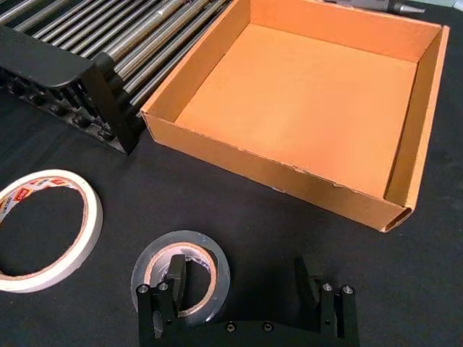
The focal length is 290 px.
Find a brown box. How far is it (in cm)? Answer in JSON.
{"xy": [306, 97], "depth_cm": 27.1}
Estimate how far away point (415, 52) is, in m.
0.280
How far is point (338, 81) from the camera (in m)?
0.280
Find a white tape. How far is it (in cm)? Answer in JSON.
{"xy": [34, 182], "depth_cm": 22.8}
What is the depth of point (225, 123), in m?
0.260
